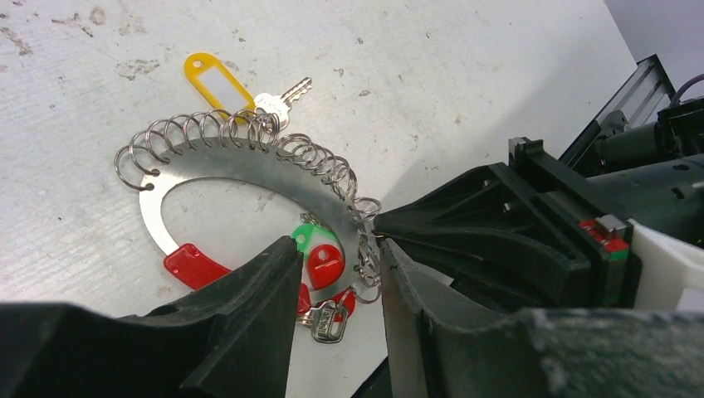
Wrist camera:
Cropping in from just one edge, from which edge, top or bottom, would the yellow tag located at 208,75 survive longer than the red-tagged key located at 326,261? Answer: bottom
Should an alarm that triggers when the yellow tag located at 208,75 is right of the gripper in the camera view stay silent? Answer: yes
In the camera's view, which way, right or left, should the yellow tag located at 208,75 be pushed to move it away from the gripper? Answer: left
Because of the red tag located at 189,264, which side of the frame is the safe lane, left or right? Answer: right
Is the red-tagged key located at 326,261's pixel column index in the image lower than the red tag located at 189,264's? Answer: no
